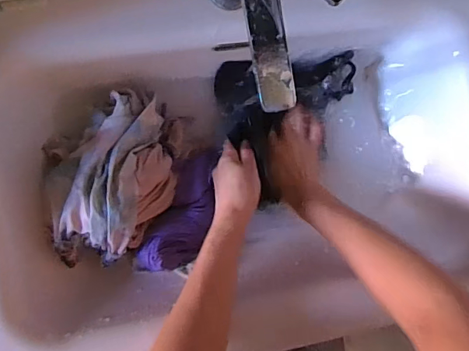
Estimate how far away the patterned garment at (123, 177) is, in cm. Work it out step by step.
Endpoints: (112, 89), (112, 262)
Actual size ≈ 21.9 cm
Apparent size = 262 - 89 = 173 px
Focal length ≈ 420 px
Depth = focal length * actual size / apparent size = 420 * 21.9 / 173 = 53.2 cm
